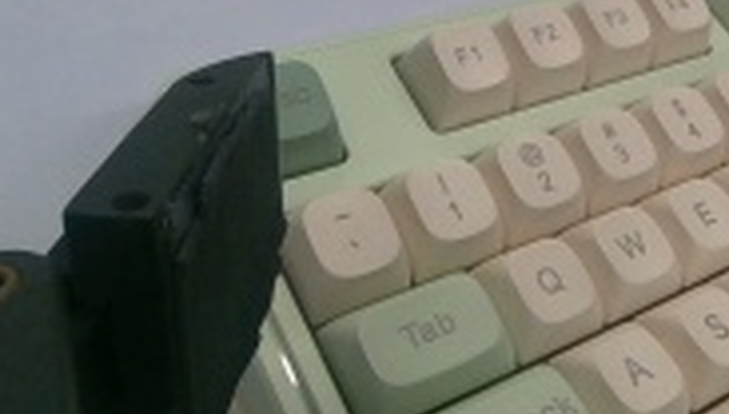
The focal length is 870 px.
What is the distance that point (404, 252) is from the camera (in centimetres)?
14.0

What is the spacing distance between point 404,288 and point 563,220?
33 mm

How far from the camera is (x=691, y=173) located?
165 millimetres

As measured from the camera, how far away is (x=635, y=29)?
0.176 metres

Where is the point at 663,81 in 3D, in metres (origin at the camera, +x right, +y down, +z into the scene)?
(0.065, -0.027, 0.180)

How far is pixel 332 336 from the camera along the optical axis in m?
0.133

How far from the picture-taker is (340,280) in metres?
0.134

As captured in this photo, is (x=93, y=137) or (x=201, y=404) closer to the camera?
(x=201, y=404)

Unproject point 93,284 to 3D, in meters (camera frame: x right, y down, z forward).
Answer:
(-0.023, 0.007, 0.079)

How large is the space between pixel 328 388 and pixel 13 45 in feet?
0.373

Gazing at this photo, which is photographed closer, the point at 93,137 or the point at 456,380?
the point at 456,380

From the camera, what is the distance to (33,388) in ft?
0.220

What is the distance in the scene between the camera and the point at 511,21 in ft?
0.551

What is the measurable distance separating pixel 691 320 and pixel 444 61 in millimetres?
63

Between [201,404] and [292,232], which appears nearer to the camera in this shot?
[201,404]

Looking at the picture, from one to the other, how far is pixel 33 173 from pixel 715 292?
0.131 m

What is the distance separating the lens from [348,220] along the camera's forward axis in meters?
0.138

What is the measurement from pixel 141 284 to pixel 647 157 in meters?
0.110

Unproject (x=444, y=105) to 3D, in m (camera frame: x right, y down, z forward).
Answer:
(0.015, -0.019, 0.160)

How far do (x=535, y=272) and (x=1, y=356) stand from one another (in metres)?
0.091

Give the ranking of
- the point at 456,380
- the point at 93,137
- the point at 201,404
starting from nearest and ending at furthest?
the point at 201,404 → the point at 456,380 → the point at 93,137

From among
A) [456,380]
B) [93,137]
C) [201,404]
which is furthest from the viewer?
[93,137]

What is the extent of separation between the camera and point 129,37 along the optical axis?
7.97 inches
